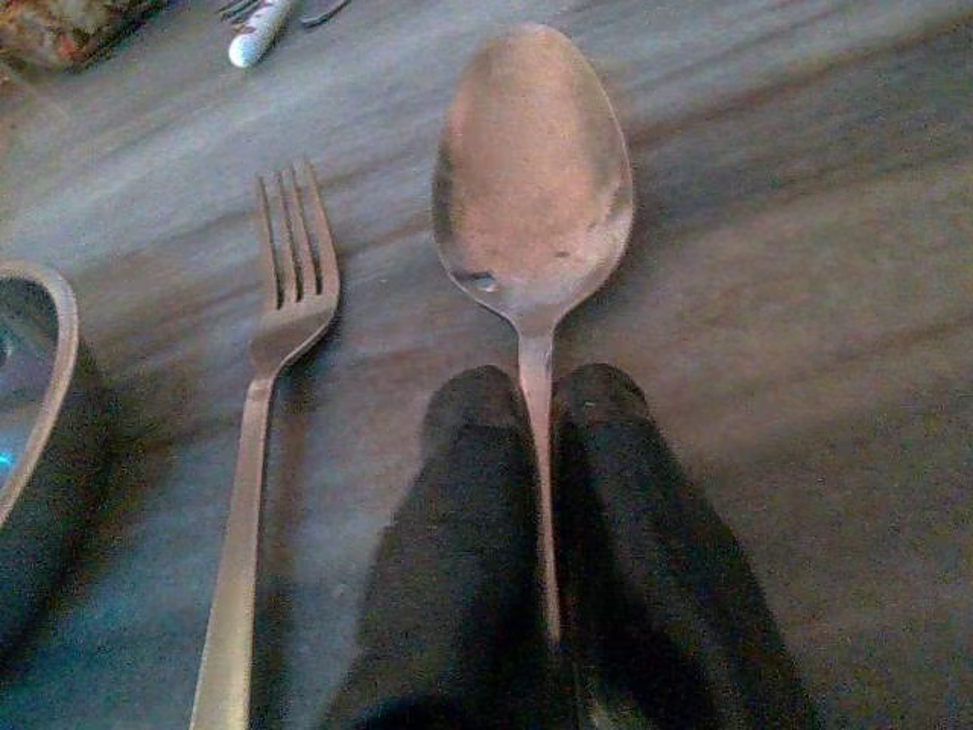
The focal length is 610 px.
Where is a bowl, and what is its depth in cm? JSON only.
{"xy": [52, 399], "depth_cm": 11.2}
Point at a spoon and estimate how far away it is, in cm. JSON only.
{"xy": [532, 186], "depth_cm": 12.2}
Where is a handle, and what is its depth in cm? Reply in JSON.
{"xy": [221, 707], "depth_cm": 8.9}
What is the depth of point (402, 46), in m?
0.210
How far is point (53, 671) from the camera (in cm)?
11.2
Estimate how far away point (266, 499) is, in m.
0.116
